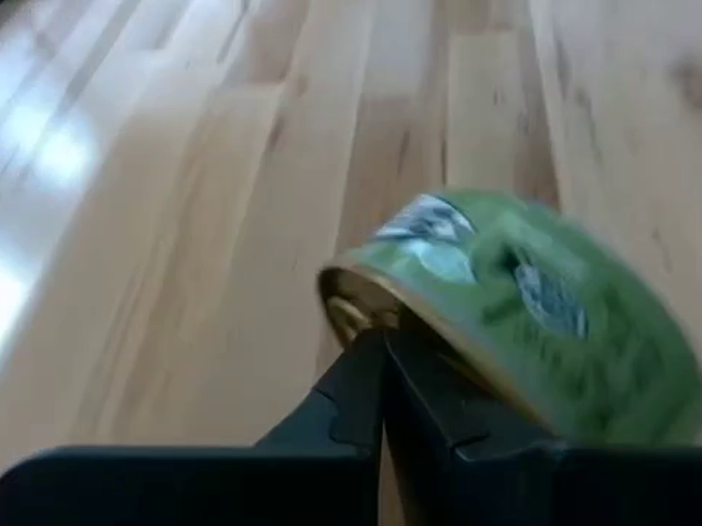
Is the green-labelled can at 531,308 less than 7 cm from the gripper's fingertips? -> yep
